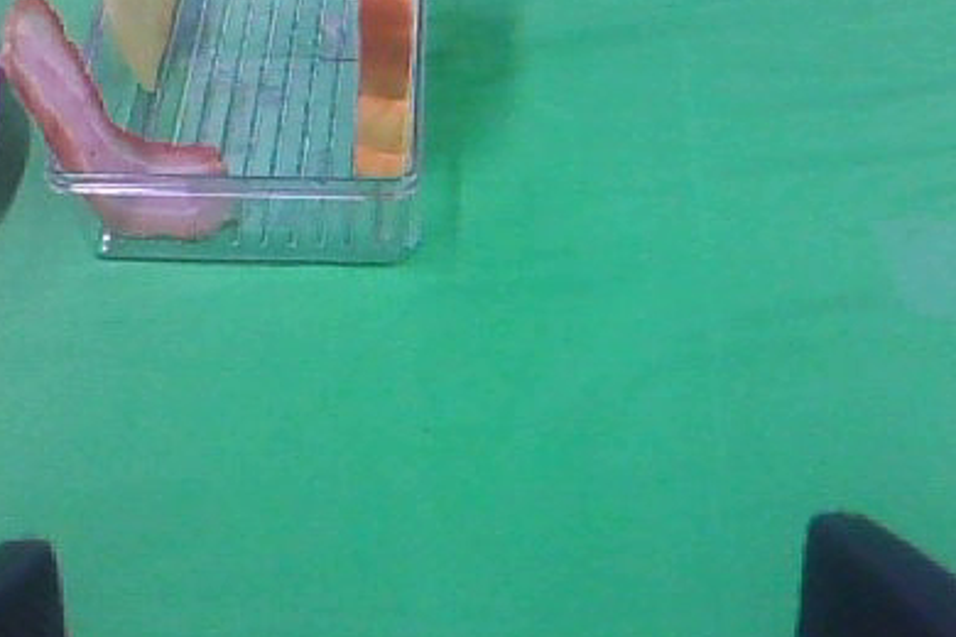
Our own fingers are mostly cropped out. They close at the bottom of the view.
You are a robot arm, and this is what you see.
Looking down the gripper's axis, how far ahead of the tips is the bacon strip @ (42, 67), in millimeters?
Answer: 332 millimeters
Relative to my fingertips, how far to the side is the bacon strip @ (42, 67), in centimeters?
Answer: left by 12.4 centimeters
